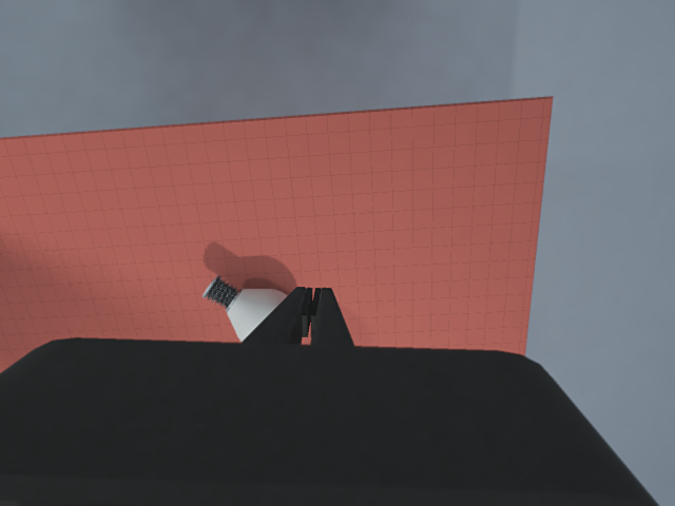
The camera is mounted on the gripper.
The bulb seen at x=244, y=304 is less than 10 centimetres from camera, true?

no

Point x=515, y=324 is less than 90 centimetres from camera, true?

yes

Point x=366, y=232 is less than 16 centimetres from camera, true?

no

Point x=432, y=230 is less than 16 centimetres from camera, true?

no

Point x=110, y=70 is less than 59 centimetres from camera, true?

no

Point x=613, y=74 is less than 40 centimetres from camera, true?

no

